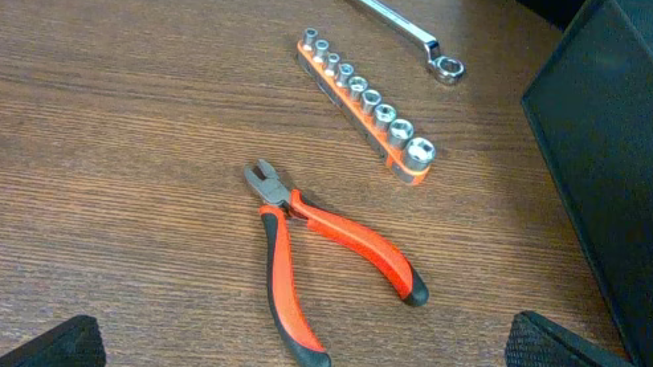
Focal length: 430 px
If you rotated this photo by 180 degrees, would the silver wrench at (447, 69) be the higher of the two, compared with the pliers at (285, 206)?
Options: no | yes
no
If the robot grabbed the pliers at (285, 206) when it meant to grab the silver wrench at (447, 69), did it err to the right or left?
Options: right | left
left
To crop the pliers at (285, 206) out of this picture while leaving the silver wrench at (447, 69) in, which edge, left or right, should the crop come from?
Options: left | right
left
